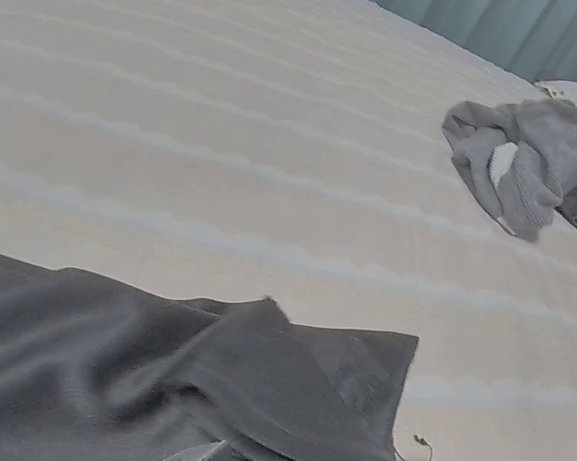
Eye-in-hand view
Q: i need the depth for pixel (108, 42)
(in centimeters)
A: 37.4 centimetres
Q: Compute the norm of the vector from pixel (336, 357) to pixel (108, 42). (in centimeters)
A: 38.0 centimetres
Q: Give me the difference in range between pixel (411, 148) and pixel (332, 305), the first being farther. (in centimeters)
A: 17.3 centimetres
Q: What distance separates pixel (336, 357) from the camera (centimeters)?
A: 18.1 centimetres
